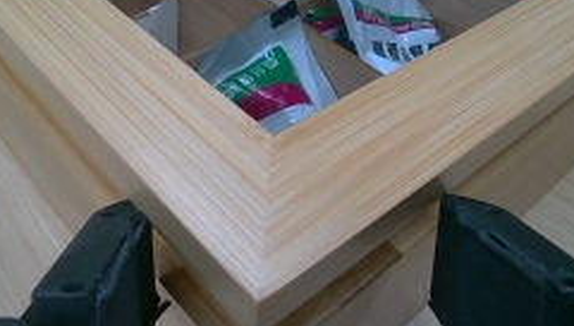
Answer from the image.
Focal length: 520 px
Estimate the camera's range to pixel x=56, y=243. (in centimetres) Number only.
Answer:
19.3
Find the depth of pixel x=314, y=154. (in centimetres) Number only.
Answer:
9.0
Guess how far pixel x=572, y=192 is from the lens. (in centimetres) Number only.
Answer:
22.2
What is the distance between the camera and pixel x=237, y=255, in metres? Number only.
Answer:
0.076
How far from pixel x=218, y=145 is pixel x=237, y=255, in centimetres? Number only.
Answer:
2.2
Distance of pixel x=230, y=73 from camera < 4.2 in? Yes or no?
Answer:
no
